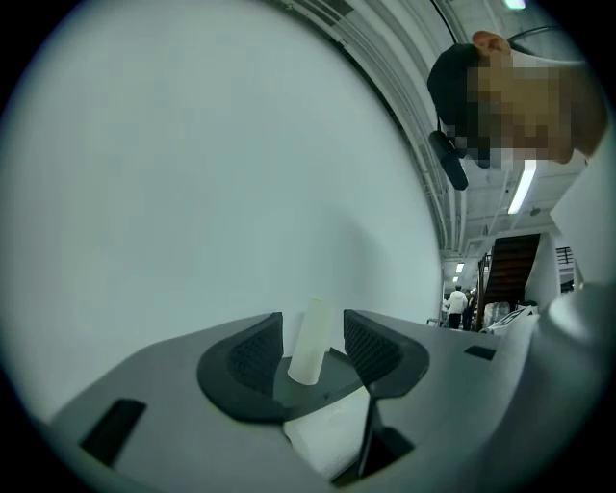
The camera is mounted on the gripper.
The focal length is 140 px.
Distance between the point at (423, 288) and the point at (346, 126) please
Answer in cm. Return JSON. Answer: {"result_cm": 110.6}
Guess how far the point at (308, 223) is from the lens. Answer in cm. Return JSON. Answer: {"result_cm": 22.6}
Checking: how far is the point at (308, 220) from the point at (289, 358) in cm? Return JSON. Answer: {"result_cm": 21.7}
The point at (378, 207) is further than the point at (271, 133) by how much in cm? Return JSON. Answer: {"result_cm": 21.0}
What is the distance between the camera and the point at (308, 220) in cm? Return JSON. Answer: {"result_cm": 22.7}
whats closer to the camera the point at (289, 358) or the point at (423, 288)
Return JSON. Answer: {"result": "point at (289, 358)"}
From the camera, how far is the point at (346, 126) in cm? Return JSON. Answer: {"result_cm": 33.7}
